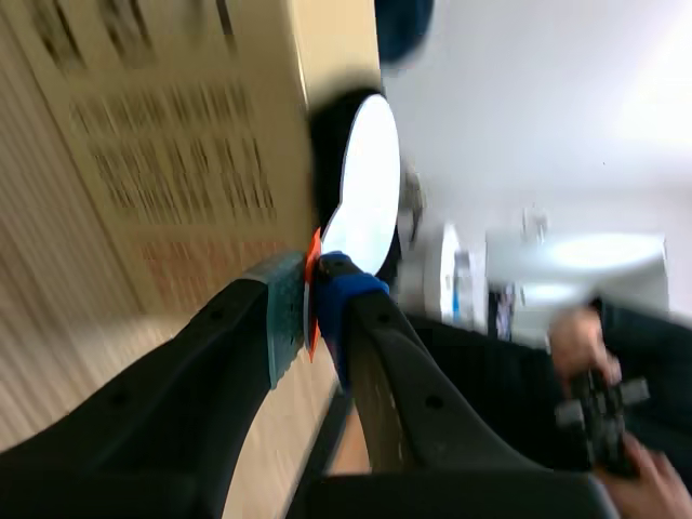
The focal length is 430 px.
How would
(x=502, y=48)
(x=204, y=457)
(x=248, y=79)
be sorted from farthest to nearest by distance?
(x=502, y=48) > (x=248, y=79) > (x=204, y=457)

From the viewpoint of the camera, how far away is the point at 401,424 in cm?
6.3

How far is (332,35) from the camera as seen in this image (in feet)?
0.460

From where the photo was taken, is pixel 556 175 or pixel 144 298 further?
pixel 556 175

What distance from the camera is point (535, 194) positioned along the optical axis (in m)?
2.414

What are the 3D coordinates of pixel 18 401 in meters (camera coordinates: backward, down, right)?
(-0.157, 0.054, -0.126)

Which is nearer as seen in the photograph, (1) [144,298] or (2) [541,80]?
(1) [144,298]

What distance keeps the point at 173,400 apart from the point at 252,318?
0.027 metres

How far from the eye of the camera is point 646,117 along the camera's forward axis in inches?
62.51

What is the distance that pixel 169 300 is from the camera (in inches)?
7.45

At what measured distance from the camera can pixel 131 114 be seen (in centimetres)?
14.3

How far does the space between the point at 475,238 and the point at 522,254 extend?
33.1 centimetres

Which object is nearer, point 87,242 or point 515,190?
point 87,242

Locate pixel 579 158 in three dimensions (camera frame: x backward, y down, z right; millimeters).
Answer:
(-1958, -462, 1057)

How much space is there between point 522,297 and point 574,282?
34.1 centimetres

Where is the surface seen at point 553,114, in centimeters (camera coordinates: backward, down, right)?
(-165.4, -56.5, 79.1)

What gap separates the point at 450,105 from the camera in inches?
66.86

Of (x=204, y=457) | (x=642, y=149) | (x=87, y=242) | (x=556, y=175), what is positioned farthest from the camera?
(x=556, y=175)

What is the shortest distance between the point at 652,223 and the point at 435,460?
2.747 metres

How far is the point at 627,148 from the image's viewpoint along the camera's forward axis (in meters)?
1.817

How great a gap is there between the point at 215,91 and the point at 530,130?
1.904 m

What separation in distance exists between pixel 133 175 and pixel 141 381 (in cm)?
11.5

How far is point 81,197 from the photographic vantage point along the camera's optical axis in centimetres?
16.9
